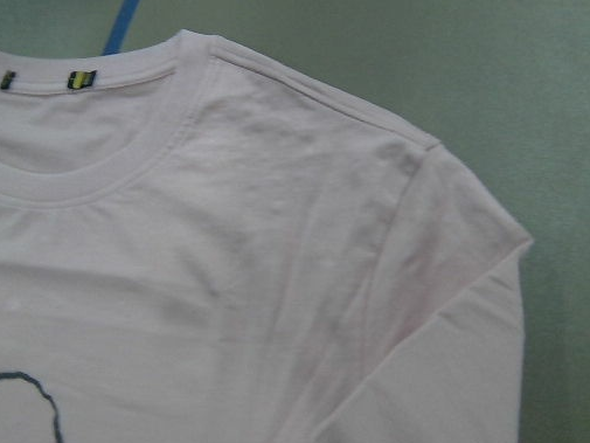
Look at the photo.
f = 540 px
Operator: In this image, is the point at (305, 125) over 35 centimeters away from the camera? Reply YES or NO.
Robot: NO.
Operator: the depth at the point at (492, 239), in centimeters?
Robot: 24.5 centimeters.
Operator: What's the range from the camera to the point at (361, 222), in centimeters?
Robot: 25.6 centimeters.
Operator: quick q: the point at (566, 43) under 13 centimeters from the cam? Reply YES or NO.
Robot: NO.
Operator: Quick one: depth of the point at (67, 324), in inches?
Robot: 10.3 inches.
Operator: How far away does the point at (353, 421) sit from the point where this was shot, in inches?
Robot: 7.5 inches.
